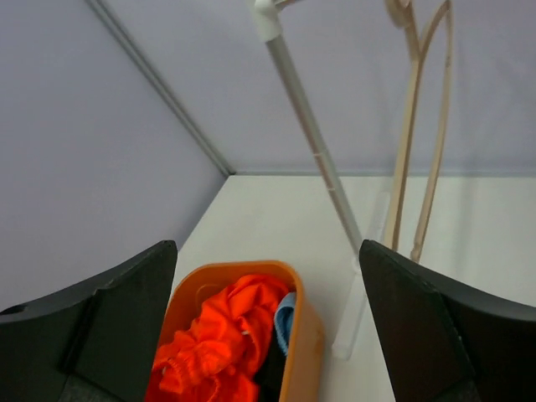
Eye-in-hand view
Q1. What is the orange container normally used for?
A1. Holding or storing items

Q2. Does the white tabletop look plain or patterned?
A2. The white tabletop looks plain, with no pattern.

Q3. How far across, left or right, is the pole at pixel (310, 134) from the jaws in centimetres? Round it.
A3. 5 centimetres right or so.

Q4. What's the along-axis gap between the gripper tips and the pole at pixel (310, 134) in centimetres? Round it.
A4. Close to 26 centimetres.

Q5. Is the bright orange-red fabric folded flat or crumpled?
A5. The fabric is crumpled.

